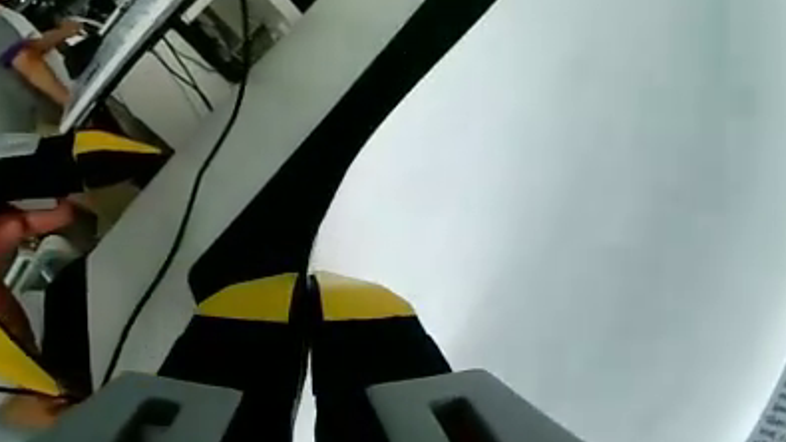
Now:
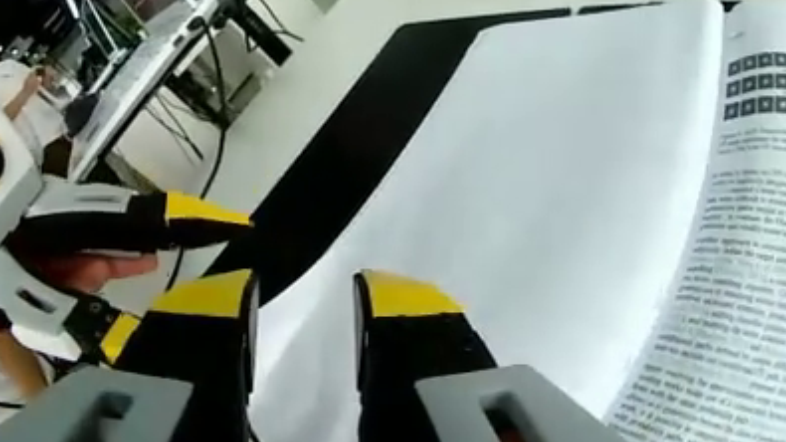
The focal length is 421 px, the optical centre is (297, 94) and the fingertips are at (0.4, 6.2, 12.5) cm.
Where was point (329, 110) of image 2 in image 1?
[372, 54]
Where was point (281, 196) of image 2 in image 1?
[309, 153]
